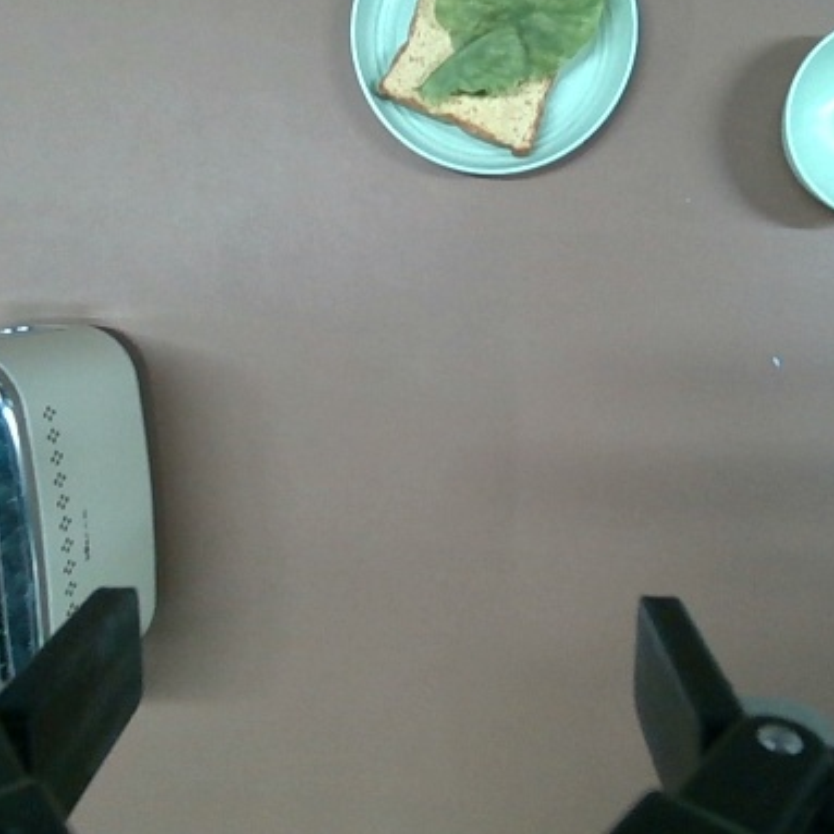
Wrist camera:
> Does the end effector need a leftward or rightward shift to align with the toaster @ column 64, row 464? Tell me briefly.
From what I can see, left.
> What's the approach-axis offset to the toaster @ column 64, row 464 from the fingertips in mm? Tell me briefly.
It's 338 millimetres.
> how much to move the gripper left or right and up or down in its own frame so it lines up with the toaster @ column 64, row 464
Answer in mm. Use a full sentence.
Move the gripper 218 millimetres to the left and 53 millimetres down.
